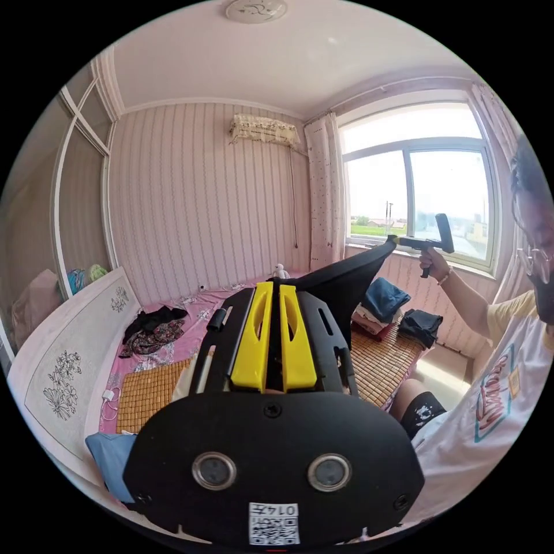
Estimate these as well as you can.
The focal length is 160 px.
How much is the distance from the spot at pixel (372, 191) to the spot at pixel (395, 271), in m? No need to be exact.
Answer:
1.07 m
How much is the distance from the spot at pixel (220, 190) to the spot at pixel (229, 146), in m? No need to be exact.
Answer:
0.58 m
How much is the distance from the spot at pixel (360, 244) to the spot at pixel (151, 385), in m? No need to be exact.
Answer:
2.50 m
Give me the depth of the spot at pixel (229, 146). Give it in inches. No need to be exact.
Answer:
58 in
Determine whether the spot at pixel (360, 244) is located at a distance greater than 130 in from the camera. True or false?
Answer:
False
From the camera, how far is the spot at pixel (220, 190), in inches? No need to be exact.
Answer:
65 in
